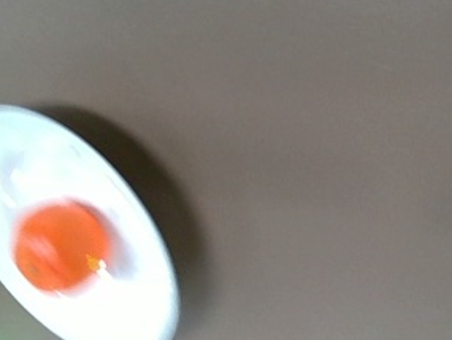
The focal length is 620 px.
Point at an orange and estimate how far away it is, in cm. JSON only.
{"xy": [61, 239], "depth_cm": 45.5}
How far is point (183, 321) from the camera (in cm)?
50.4
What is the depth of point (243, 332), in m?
0.47
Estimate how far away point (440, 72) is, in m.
0.30
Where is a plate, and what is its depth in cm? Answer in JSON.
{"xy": [19, 162], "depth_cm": 48.5}
